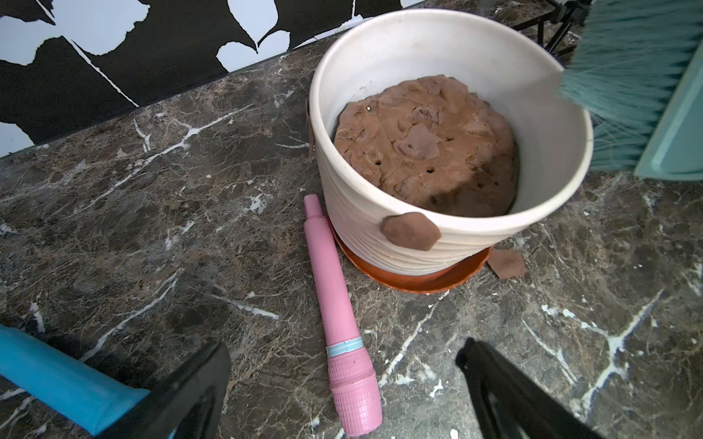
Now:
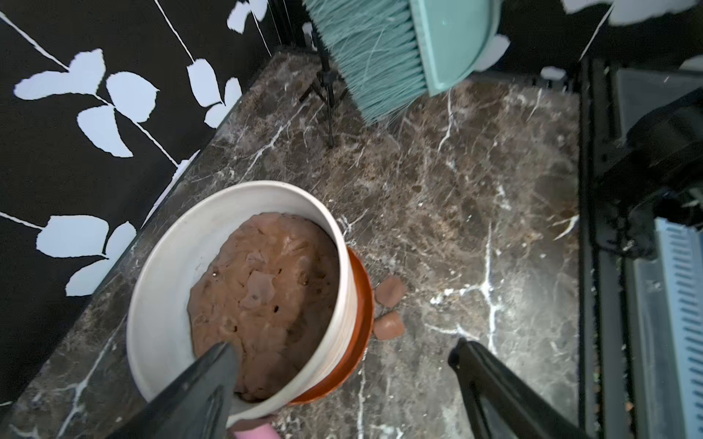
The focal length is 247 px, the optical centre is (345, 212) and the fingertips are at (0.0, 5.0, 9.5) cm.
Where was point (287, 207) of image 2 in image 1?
[487, 86]
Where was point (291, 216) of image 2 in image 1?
[482, 100]
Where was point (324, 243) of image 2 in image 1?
[511, 145]
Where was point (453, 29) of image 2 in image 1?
out of view
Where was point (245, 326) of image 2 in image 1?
[392, 166]
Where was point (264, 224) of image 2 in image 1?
[451, 88]
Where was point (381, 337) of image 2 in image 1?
[469, 295]
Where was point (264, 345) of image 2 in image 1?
[407, 193]
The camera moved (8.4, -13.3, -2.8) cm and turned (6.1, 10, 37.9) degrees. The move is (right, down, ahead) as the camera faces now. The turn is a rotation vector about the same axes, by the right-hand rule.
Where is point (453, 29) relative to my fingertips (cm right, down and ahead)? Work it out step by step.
Same point in image 1: out of view, so can't triangulate
Depth by eye ≈ 17.5 cm
Right of the camera ≈ 7.7 cm
Down from the camera ≈ -12.2 cm
Offset = (right, down, depth) - fingertips = (7.7, -12.2, 17.5) - (0.0, 5.0, 9.5) = (7.7, -17.2, 8.0) cm
If I closed now, would that point be between the fingertips? no
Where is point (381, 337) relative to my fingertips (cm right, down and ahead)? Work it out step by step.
Same point in image 1: (469, 295)
Lens distortion: small
Without the rotation = (469, 295) rotated by (-6.1, -10, -37.9) degrees = (454, 239)
Shift in y = 239 - 337 = -98 px
Pixels from centre = 239 - 212 = 27 px
Depth = (focal length · move down - pixels from centre · move ahead) / shift = (247 · (-13.3) - 27 · (-2.8)) / (-98) = (-3285.1 - (-75.6)) / (-98) = -3209.5 / (-98) = 32.8 cm
Right of the camera ≈ 4.8 cm
Down from the camera ≈ 15.6 cm
Offset = (right, down, depth) - fingertips = (4.8, 15.6, 32.8) - (0.0, 5.0, 9.5) = (4.8, 10.6, 23.3) cm
If I closed now, would that point be between the fingertips? no
